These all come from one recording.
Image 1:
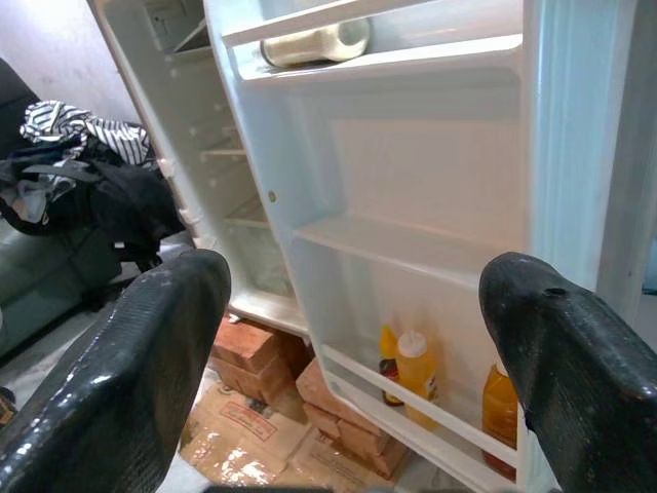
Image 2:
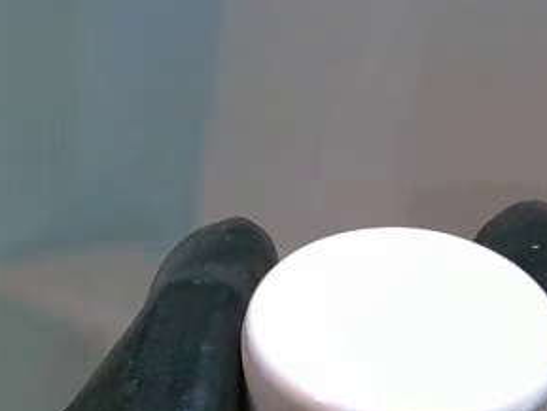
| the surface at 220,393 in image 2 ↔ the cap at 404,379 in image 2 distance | 1.5 centimetres. |
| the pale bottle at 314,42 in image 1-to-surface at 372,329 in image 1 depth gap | 29.1 centimetres. |
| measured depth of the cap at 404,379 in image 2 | 6.0 centimetres. |
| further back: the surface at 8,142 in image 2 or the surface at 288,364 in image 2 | The surface at 8,142 in image 2. |
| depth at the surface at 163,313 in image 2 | 7.1 centimetres. |
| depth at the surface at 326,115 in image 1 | 48.1 centimetres. |
